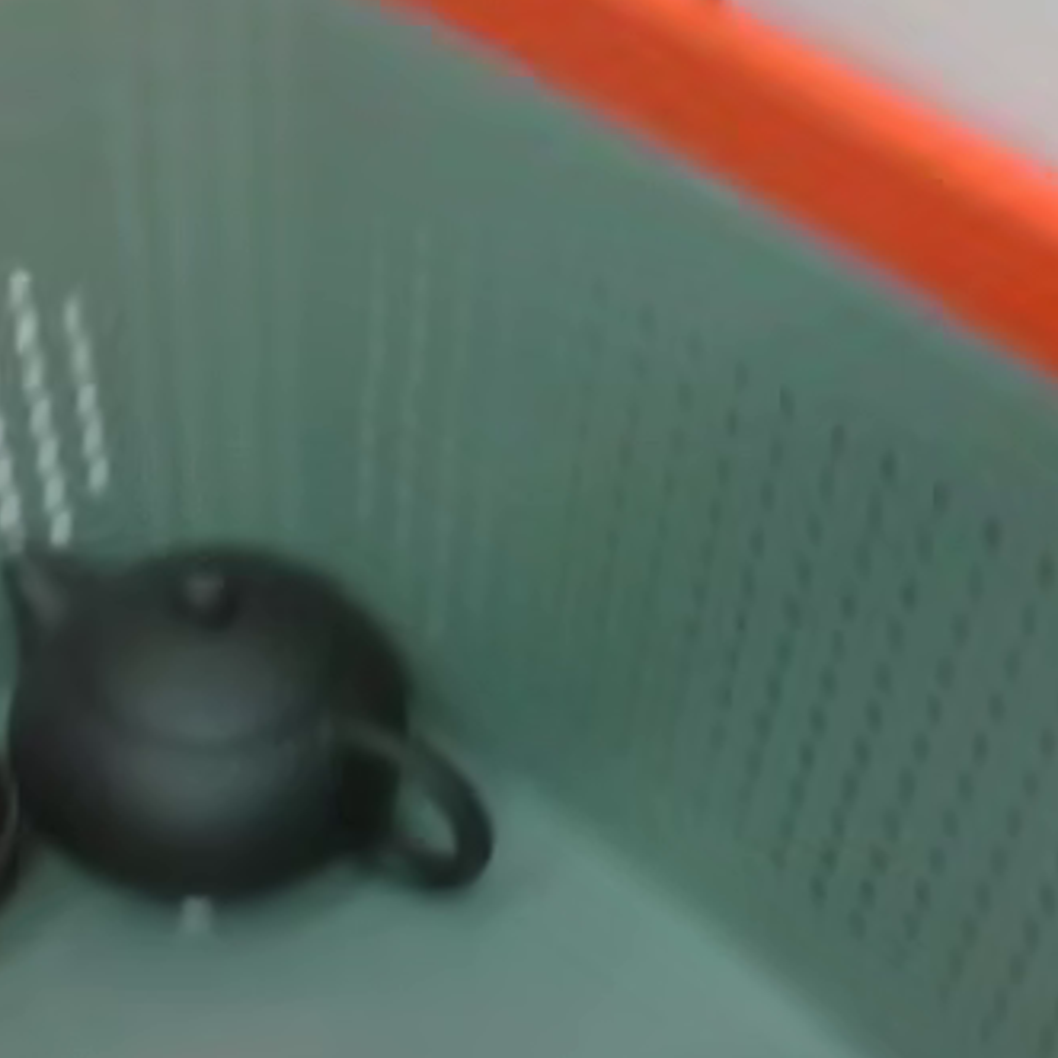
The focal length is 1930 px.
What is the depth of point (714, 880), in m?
0.402
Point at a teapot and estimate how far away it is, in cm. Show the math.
Location: (209, 746)
Edges: (10, 729), (400, 721)
Size in the image = √((400 - 10)² + (729 - 721)²) = 390 px
Actual size ≈ 7.8 cm
Depth = focal length · actual size / size in the image = 1930 · 7.8 / 390 = 38.6 cm
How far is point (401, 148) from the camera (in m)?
0.358
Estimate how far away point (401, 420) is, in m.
0.400
